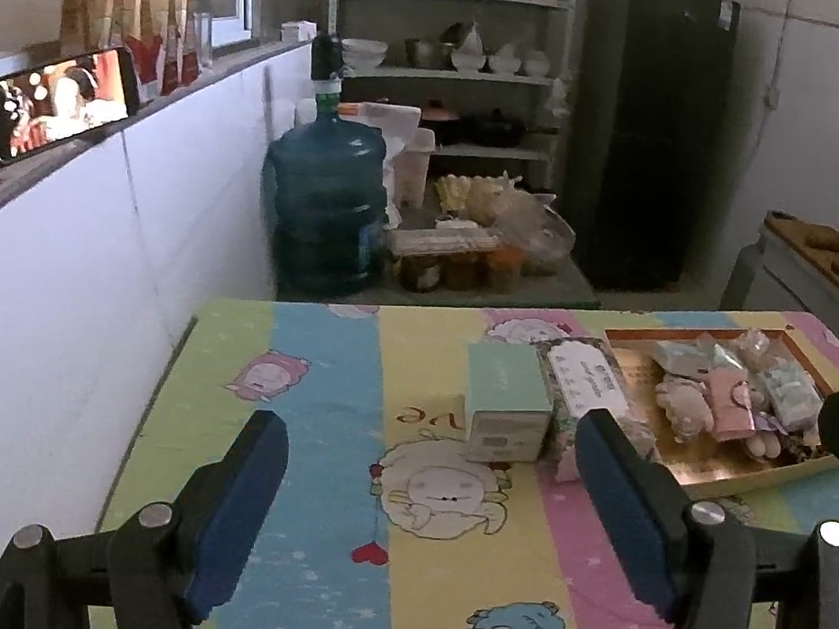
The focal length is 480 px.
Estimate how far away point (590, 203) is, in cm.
208.7
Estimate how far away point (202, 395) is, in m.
0.45
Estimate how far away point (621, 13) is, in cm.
162.5
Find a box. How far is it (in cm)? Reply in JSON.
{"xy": [506, 404], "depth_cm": 37.8}
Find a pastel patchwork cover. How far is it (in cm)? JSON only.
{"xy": [423, 602], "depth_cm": 29.1}
